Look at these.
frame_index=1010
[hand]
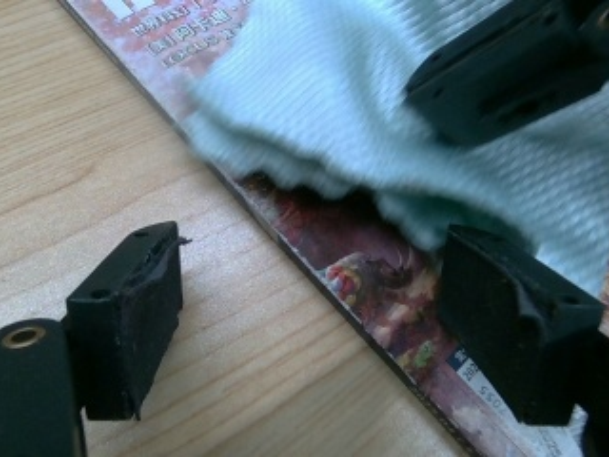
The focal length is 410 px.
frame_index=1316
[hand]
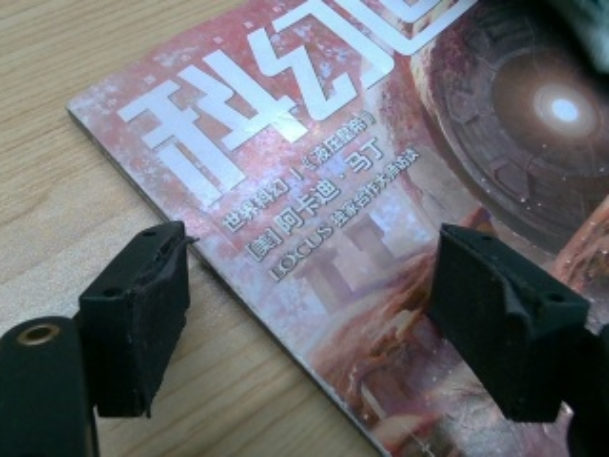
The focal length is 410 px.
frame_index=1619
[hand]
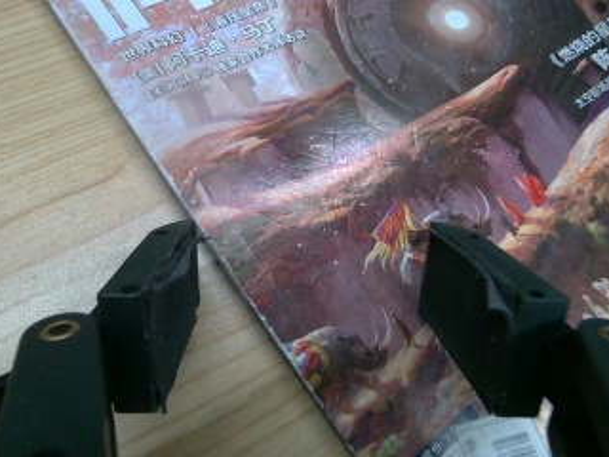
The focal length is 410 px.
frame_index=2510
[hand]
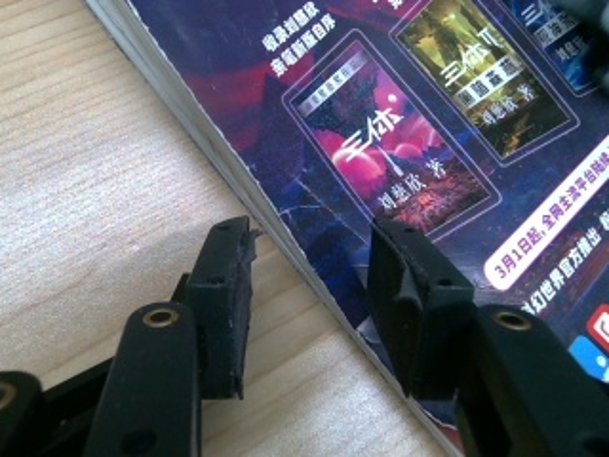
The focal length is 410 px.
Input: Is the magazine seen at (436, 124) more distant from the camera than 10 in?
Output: no
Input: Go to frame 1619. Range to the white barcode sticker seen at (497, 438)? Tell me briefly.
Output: Maybe 3.5 in.
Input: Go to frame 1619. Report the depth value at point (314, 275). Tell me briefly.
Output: It's roughly 4.1 in from the lens.
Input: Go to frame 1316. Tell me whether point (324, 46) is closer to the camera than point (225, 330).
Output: no
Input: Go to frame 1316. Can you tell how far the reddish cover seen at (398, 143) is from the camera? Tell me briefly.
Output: Roughly 4.9 in.
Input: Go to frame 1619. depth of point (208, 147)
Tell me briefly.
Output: Close to 4.7 in.
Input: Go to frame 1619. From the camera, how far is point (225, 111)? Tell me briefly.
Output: Maybe 5.0 in.
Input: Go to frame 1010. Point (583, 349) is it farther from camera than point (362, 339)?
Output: no
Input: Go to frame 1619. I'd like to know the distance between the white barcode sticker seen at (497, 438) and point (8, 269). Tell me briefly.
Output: Roughly 4.7 in in a straight line.
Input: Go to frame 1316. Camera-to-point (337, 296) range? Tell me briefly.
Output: 4.2 in, roughly.
